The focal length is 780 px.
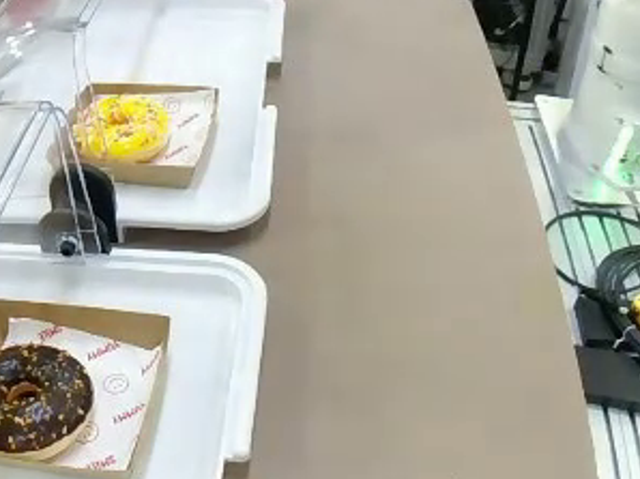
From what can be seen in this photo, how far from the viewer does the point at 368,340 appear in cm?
58.3

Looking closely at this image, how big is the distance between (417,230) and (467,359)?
0.464 ft

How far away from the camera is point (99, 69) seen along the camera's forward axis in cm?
82.6

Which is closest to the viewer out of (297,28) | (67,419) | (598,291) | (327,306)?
(67,419)

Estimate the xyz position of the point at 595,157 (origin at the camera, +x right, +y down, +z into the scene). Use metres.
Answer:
(0.364, -0.109, 0.980)

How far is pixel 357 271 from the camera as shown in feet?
2.083

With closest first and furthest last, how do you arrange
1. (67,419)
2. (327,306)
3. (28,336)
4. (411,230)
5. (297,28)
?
(67,419)
(28,336)
(327,306)
(411,230)
(297,28)

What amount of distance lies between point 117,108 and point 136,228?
0.147m

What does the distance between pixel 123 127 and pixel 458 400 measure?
38.9cm

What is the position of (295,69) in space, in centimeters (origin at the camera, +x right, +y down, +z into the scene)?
(-2.4, -19.0, 86.3)

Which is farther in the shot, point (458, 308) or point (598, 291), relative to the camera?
point (598, 291)

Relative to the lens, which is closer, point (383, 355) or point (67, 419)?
point (67, 419)

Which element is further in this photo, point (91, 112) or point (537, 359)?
point (91, 112)

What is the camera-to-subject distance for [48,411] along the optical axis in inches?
18.51

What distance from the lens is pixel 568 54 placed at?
7.933 ft

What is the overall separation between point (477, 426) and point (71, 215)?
0.335 meters

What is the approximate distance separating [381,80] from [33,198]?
16.24 inches

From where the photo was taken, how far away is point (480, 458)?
51.3 centimetres

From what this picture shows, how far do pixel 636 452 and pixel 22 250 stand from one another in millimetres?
590

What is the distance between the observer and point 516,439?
52.8cm

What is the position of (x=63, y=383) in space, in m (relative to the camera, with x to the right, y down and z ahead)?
(-0.169, 0.096, 0.491)

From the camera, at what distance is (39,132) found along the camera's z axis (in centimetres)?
47.1

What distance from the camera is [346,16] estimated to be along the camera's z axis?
97.5 cm
